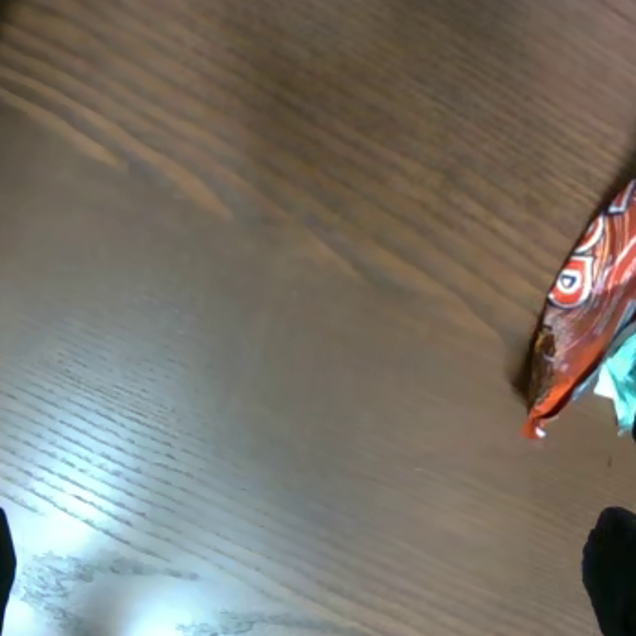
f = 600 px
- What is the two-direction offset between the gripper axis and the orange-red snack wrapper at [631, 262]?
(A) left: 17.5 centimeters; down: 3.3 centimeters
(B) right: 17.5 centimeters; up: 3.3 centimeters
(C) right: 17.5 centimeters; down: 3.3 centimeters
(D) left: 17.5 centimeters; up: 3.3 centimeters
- (C)
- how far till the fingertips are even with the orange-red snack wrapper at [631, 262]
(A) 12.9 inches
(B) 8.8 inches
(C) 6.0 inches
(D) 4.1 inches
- (B)
